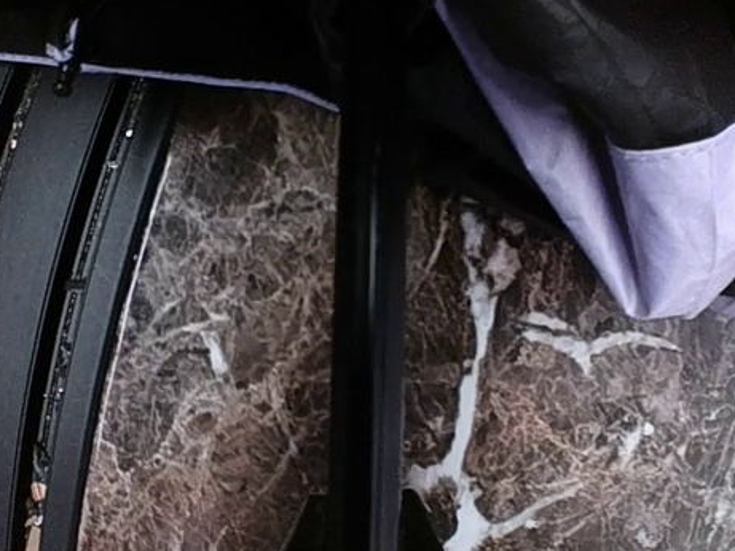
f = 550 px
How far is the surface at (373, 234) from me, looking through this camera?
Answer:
Around 6.8 centimetres.
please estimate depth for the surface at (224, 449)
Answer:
Around 13.5 centimetres.
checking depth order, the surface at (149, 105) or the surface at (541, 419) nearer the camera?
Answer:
Going with the surface at (149, 105).
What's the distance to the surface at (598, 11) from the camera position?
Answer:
I'd say 5.9 centimetres.
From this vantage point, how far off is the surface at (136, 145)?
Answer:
Approximately 12.6 centimetres.
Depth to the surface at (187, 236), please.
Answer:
The surface at (187, 236) sits about 13.0 centimetres away.
